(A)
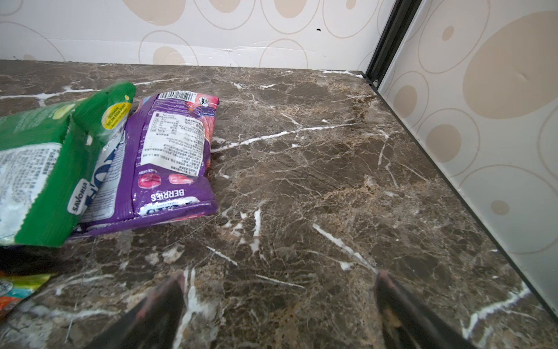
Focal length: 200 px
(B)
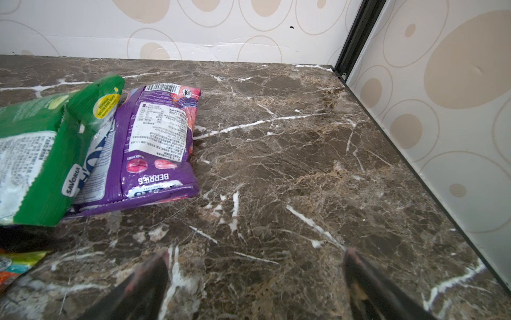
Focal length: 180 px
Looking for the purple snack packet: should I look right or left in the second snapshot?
Left
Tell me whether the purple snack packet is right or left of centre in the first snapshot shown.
Left
